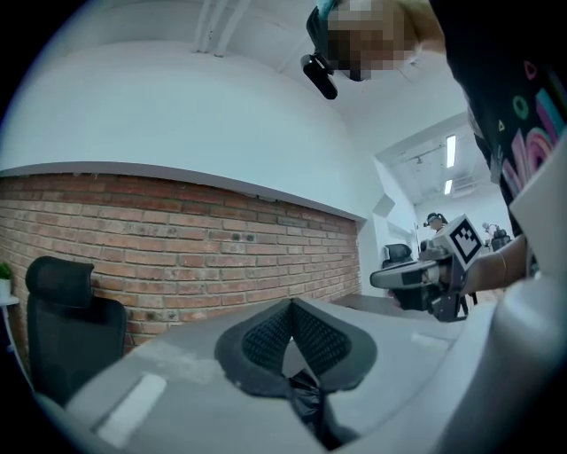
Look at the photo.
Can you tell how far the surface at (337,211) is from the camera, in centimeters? 87.2
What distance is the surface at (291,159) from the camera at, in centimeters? 66.6
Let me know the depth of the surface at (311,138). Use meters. 0.813
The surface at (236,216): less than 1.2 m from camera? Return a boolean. True
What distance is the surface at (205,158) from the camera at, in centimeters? 42.8
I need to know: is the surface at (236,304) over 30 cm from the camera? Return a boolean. True
